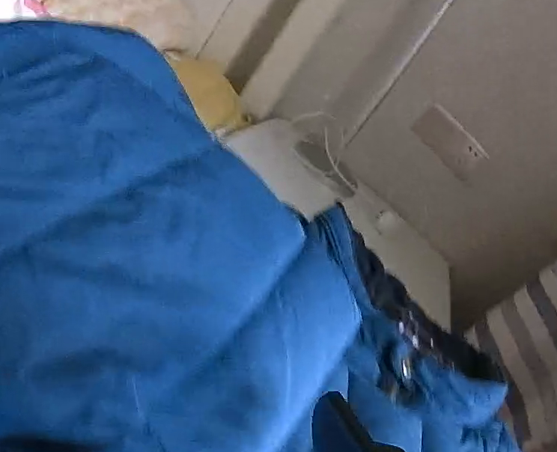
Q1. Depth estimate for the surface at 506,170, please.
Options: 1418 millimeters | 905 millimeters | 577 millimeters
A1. 905 millimeters

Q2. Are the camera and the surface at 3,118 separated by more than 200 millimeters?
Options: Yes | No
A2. No

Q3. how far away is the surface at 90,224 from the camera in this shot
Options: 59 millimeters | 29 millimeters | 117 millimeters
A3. 117 millimeters

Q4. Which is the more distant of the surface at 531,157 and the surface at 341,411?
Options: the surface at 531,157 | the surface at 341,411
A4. the surface at 531,157

